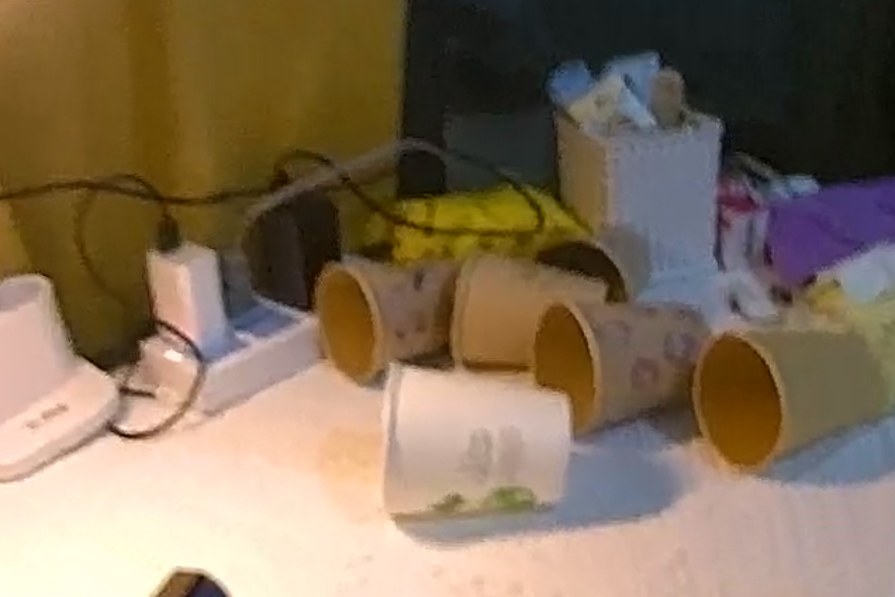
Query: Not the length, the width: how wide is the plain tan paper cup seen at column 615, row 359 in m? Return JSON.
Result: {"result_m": 0.060}
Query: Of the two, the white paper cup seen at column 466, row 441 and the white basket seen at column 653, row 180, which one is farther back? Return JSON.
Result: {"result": "white basket"}
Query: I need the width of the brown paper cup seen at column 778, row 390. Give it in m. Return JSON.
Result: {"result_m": 0.060}
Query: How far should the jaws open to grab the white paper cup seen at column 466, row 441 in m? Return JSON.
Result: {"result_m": 0.082}
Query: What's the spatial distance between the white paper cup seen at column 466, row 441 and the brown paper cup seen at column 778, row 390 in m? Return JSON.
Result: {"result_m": 0.146}
